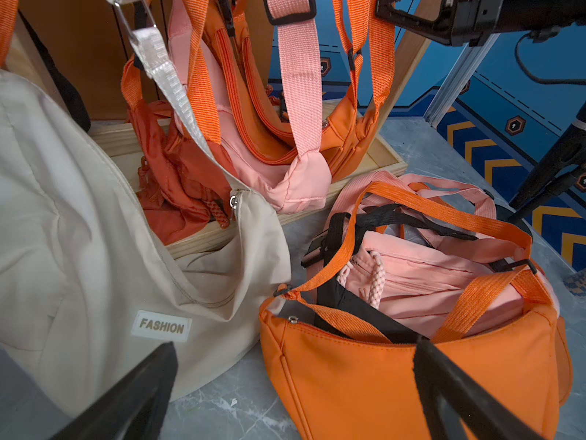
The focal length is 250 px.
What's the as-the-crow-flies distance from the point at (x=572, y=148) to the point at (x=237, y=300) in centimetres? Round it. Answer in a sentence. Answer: They're about 58 cm apart.
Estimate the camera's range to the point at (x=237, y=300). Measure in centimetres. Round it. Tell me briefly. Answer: About 24 cm from the camera.
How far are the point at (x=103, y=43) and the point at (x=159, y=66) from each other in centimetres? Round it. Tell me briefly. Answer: About 39 cm apart.
